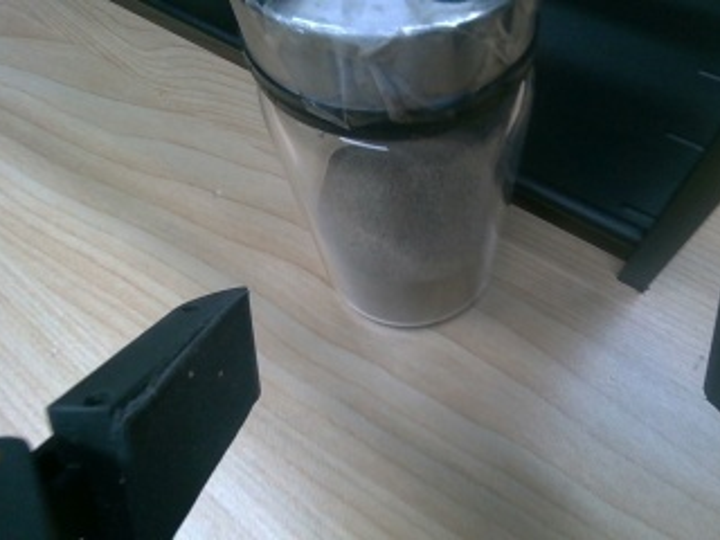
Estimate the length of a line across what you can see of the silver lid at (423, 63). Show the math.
Actual size ≈ 4.3 cm
Edges: (257, 63), (514, 63)
Size in pixels = 514 - 257 = 257 px
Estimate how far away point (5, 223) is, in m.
0.181
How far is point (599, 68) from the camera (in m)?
0.204
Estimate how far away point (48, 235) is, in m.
0.179
